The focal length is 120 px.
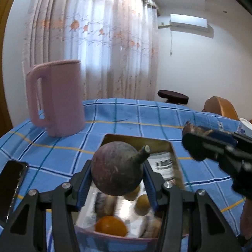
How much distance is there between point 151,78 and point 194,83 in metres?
0.96

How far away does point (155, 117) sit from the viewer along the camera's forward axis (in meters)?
0.41

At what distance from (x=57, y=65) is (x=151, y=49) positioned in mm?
2243

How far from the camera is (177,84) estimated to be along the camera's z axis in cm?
228.0

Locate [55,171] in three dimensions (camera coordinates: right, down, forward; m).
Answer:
(-0.137, 0.088, 0.191)

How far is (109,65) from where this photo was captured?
1249 mm

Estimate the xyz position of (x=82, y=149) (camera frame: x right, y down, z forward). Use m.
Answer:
(-0.101, 0.056, 0.260)

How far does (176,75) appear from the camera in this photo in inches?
87.11

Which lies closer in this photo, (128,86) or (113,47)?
(113,47)

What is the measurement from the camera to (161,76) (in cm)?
236.5

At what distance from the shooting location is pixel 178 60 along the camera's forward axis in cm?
206.5

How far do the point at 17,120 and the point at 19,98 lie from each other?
160 millimetres

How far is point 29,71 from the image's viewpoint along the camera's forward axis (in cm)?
17.3

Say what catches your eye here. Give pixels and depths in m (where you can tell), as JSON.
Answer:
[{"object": "gold metal tin", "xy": [136, 140], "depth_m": 0.258}, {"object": "black phone", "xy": [7, 188]}, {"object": "round purple mangosteen", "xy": [117, 171], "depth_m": 0.082}, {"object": "white printed mug", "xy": [245, 126]}, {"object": "blue checked tablecloth", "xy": [130, 116], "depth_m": 0.410}, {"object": "tall pink jug", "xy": [56, 97], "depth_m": 0.260}]

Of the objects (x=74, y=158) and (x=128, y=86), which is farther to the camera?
(x=128, y=86)

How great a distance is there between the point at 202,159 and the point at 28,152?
345 millimetres

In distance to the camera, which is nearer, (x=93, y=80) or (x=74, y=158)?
(x=74, y=158)

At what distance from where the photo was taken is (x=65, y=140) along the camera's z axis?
28.6 centimetres
